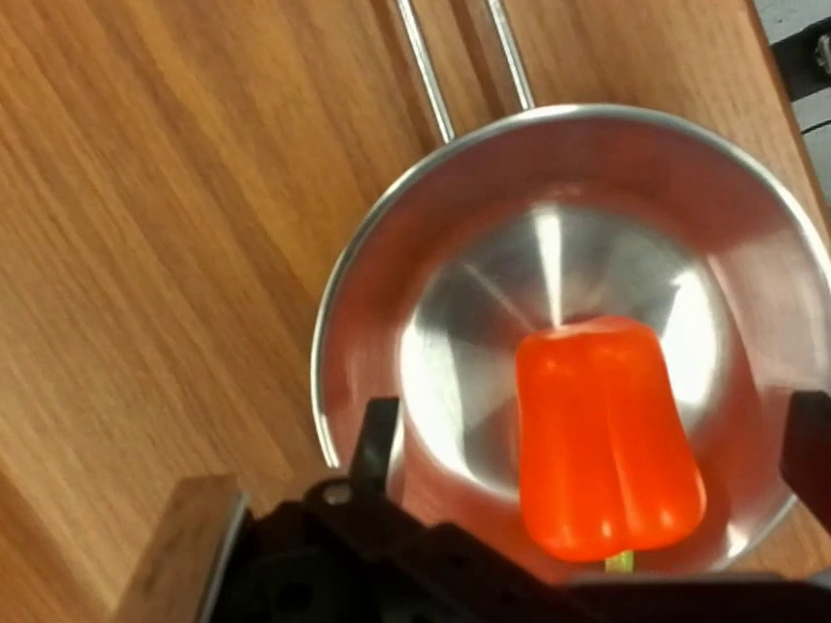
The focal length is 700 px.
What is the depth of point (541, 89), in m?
0.187
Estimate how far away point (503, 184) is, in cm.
18.5
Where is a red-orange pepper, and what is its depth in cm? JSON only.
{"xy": [612, 487], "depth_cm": 17.1}
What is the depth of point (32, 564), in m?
0.223
